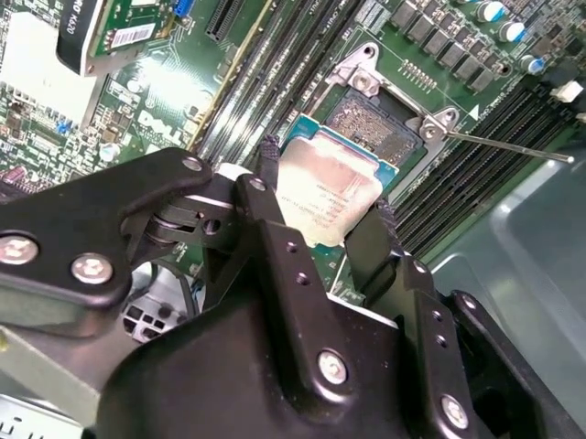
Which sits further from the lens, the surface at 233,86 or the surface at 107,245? the surface at 233,86
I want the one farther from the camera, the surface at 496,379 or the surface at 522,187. the surface at 522,187
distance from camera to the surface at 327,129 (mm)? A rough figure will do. ~138 millimetres
